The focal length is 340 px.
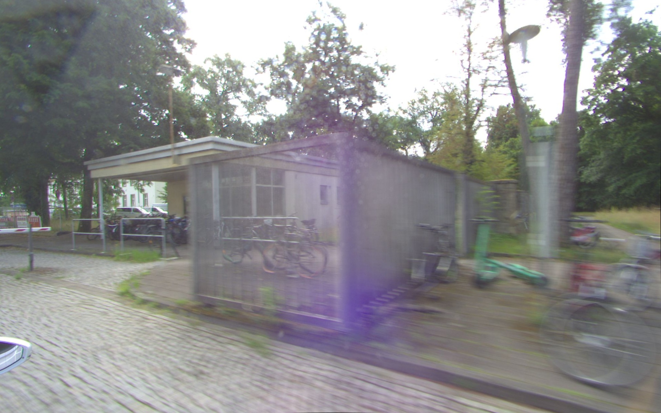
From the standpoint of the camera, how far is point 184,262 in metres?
8.77

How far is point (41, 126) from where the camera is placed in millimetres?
16808

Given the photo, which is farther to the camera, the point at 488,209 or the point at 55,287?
the point at 488,209

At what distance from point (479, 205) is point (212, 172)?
8.62 metres

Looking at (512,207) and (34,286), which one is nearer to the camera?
(34,286)

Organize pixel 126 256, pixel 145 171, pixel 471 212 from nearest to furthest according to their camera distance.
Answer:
pixel 471 212 → pixel 126 256 → pixel 145 171

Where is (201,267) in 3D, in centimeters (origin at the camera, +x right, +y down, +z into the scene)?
(-198, 82, 520)

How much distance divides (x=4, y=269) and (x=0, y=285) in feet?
10.8

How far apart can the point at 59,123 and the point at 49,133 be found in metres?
2.96

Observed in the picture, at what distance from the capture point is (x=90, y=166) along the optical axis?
68.3 feet

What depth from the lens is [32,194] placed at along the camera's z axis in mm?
34733

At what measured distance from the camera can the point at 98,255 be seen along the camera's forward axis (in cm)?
1151

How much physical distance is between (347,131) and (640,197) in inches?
1865

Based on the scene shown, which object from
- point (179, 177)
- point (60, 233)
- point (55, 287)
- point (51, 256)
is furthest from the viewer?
point (60, 233)

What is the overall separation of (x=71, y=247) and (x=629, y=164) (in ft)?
168

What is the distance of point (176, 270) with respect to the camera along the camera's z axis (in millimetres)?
7809

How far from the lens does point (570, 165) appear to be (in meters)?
8.63

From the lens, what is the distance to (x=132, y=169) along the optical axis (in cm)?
1512

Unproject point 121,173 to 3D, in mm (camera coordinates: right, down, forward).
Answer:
(-9965, -1774, 16053)

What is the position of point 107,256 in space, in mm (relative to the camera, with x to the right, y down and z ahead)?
(-7288, 1377, 11018)

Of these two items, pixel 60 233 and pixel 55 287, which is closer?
pixel 55 287

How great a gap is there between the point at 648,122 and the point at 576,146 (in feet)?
139

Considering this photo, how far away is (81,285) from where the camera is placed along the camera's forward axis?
692 centimetres
